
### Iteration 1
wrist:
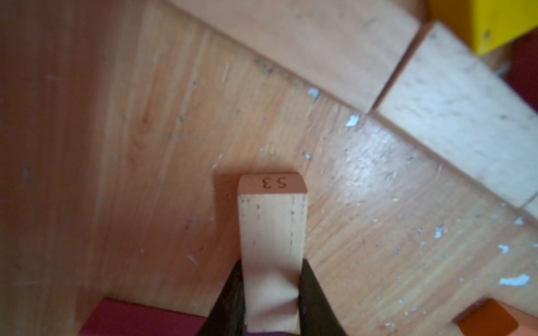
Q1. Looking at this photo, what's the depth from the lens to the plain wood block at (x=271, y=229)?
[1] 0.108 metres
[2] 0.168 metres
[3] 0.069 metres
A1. 3


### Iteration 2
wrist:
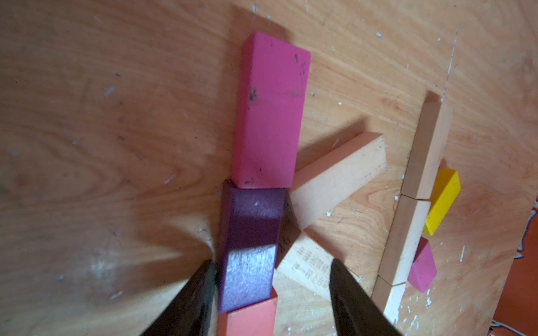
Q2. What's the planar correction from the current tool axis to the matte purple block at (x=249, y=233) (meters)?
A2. left by 0.011 metres, up by 0.019 metres

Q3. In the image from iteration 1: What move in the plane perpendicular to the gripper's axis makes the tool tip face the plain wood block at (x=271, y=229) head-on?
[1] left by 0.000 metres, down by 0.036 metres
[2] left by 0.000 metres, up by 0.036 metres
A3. 2

